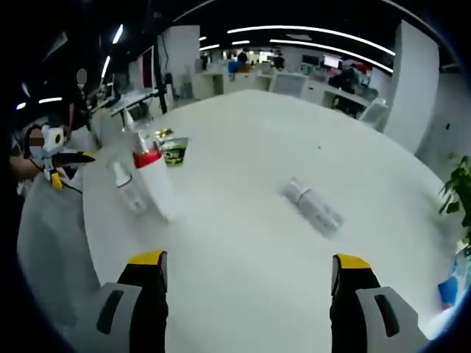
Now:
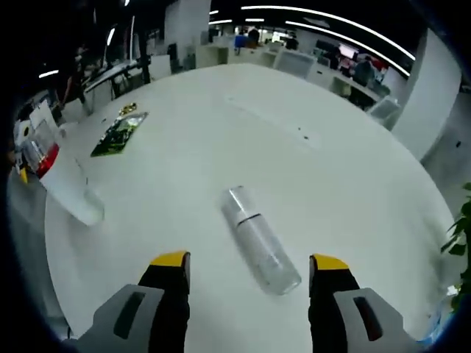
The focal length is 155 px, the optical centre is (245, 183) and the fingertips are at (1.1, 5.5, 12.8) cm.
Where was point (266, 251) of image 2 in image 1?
[320, 206]
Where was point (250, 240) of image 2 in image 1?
[309, 203]
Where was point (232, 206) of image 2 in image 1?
[293, 190]
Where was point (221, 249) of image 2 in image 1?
[291, 217]
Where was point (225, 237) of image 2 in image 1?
[291, 210]
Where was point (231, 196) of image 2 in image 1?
[291, 184]
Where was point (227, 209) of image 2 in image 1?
[289, 194]
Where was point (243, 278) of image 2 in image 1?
[309, 230]
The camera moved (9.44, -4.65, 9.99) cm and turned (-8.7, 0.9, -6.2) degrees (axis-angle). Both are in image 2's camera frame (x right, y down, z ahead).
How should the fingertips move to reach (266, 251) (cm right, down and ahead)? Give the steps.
Match in image 1: (320, 206)
Lens distortion: small
With the camera's turn undone = (320, 206) rotated by (8.7, -0.9, 6.2) degrees = (314, 190)
Disparity in y = 190 − 251 = -61 px
Pixels from centre = 190 − 183 = 7 px
Depth = (focal length × move down − pixels from centre × move ahead) ÷ disparity = (155 × (-4.65) − 7 × 9.99) ÷ (-61) = (-720.75 − 69.93) ÷ (-61) = -790.68 ÷ (-61) = 13.0 cm
Right of the camera ≈ 1.9 cm
Down from the camera ≈ 6.2 cm
From the fingertips = (right, down, depth) − fingertips = (1.9, 6.2, 13.0) − (1.1, 5.5, 12.8) = (0.8, 0.7, 0.2) cm
Is that point where the fingertips would close? yes
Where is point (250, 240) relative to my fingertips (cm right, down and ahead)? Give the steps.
Match in image 1: (309, 203)
Lens distortion: too large to triangulate
Estimated depth ≈ 14.2 cm
Right of the camera ≈ 0.5 cm
Down from the camera ≈ 5.5 cm
From the fingertips = (right, down, depth) − fingertips = (0.5, 5.5, 14.2) − (1.1, 5.5, 12.8) = (-0.6, 0.0, 1.4) cm
Is that point where the fingertips would close? maybe
